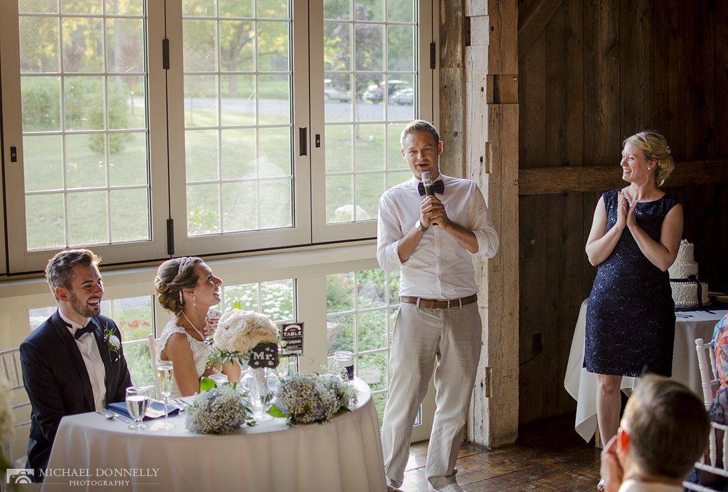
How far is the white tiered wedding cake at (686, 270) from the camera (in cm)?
399.4
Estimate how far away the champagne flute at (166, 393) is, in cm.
234.8
